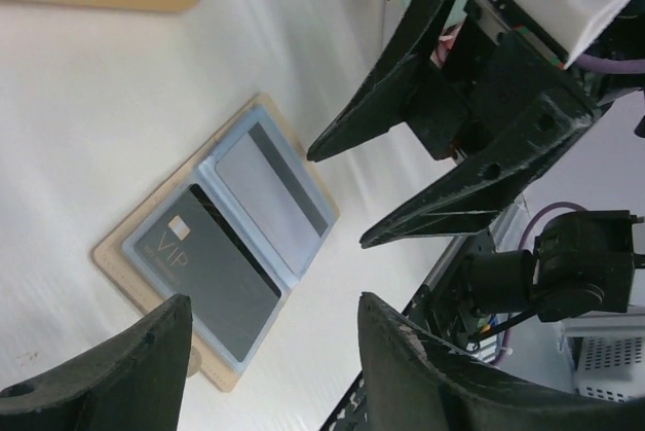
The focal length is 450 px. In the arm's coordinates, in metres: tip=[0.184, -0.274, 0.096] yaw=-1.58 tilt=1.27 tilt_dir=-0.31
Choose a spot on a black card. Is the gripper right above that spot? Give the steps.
Black card: pixel (191, 249)
Going straight down, the gripper lands at: (144, 324)
Offset right in the picture ~ 0.019 m
Offset up in the picture ~ 0.039 m
Picture right, in the arm's axes = (cos(yaw), sin(yaw)) = (cos(-1.58), sin(-1.58)) = (-0.009, -1.000)
Picture up, in the arm's axes = (-sin(yaw), cos(yaw)) = (1.000, -0.009)
Move = offset right * picture right + offset up * picture up = 0.019 * (-0.009, -1.000) + 0.039 * (1.000, -0.009) = (0.039, -0.019) m
Goal = tip + move = (0.184, -0.274) + (0.039, -0.019) = (0.223, -0.293) m
Length of the move = sqrt(0.039**2 + (-0.019)**2) = 0.043 m
Lined up (within 0.02 m)? 0.043 >= 0.02, so no
